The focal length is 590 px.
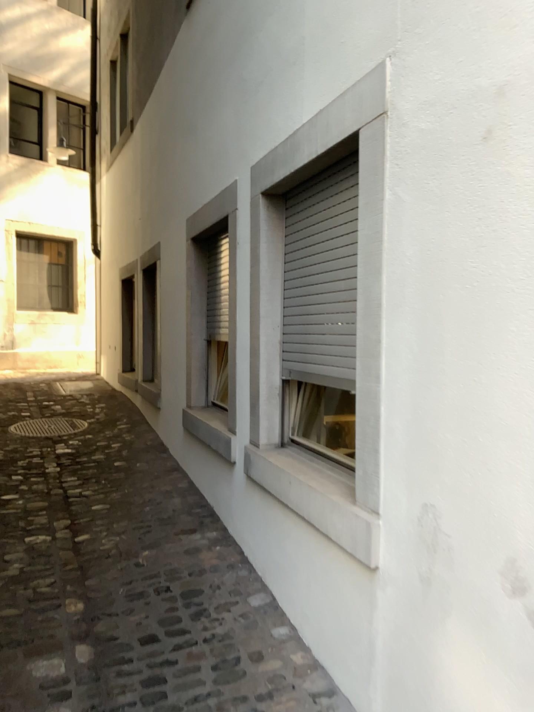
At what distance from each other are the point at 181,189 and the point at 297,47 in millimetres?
2129

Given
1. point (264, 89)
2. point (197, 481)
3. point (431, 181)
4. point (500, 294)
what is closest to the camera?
point (500, 294)

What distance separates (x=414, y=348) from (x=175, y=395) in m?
3.09

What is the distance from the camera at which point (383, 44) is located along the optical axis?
1.68 m

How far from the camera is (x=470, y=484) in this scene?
1.34 meters

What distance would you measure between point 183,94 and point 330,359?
288cm

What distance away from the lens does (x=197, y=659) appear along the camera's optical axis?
6.98 feet

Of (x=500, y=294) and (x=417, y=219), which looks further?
(x=417, y=219)

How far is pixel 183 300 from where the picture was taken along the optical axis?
4160 mm

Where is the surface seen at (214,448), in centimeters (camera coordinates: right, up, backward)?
(-32, -55, -352)

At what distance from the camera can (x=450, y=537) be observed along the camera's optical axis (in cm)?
140

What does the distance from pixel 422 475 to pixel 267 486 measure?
1198 millimetres

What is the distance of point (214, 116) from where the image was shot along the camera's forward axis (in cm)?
345

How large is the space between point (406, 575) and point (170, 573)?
1.46 meters

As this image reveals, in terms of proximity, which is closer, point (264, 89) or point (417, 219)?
point (417, 219)

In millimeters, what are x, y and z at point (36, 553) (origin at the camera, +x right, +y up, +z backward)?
(-1137, -978, -2916)

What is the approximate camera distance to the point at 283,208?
8.75ft

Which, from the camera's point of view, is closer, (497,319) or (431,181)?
(497,319)

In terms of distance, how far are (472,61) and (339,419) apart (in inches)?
55.1

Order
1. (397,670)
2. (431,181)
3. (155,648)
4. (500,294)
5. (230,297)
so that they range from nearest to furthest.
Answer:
(500,294)
(431,181)
(397,670)
(155,648)
(230,297)

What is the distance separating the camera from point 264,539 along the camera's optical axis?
2676mm

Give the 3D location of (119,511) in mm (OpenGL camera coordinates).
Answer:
(-859, -913, -3441)

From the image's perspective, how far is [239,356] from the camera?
2973mm
